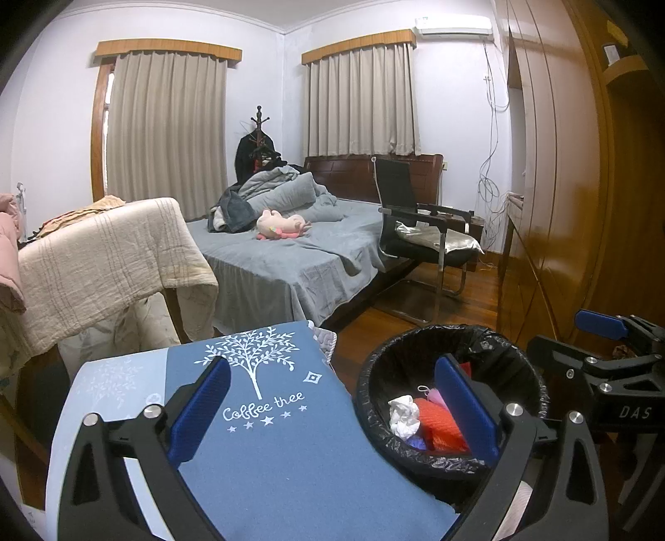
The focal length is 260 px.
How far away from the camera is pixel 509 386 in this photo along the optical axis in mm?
375

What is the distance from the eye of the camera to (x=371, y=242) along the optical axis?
1440 millimetres

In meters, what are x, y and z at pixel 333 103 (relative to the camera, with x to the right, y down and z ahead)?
(0.009, -2.166, 2.518)

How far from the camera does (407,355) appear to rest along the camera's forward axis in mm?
489

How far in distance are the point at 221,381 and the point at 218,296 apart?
1350 millimetres

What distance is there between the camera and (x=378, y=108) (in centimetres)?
225.1

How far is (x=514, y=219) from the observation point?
4.643 ft

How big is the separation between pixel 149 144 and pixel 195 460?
2749mm

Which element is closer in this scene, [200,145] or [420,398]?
[420,398]

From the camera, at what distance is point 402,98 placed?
2.079 m

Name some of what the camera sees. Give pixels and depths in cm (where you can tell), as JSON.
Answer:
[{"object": "black chair", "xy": [395, 185], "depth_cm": 145.2}, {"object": "beige-draped rack", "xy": [103, 258]}, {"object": "pink plush toy", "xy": [278, 224], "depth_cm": 134.6}, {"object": "black liner", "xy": [498, 345], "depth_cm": 42.2}, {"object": "crumpled white tissue", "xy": [402, 415], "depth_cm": 38.4}]

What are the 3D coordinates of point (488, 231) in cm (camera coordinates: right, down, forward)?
(156.0, -52.1, 216.7)

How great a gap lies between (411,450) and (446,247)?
111.7 cm

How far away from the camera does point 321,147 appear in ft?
9.323

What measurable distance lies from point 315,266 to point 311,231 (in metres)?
0.482

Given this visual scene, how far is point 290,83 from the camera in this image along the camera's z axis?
273.9 centimetres

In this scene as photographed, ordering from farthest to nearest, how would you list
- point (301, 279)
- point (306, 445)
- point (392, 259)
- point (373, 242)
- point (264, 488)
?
point (392, 259)
point (373, 242)
point (301, 279)
point (306, 445)
point (264, 488)

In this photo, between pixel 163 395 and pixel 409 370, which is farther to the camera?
pixel 409 370
